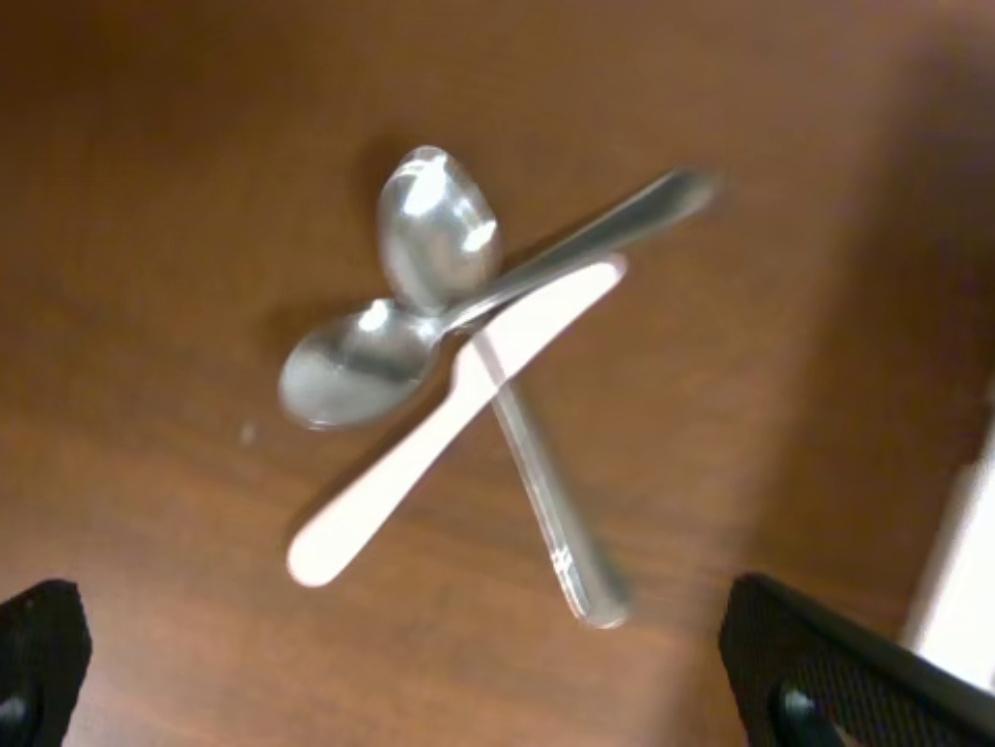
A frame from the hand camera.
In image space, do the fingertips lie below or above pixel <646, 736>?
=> above
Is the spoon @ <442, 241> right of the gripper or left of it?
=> right
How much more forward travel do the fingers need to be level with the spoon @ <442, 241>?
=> about 19 cm
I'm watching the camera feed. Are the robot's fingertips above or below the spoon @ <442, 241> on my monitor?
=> below
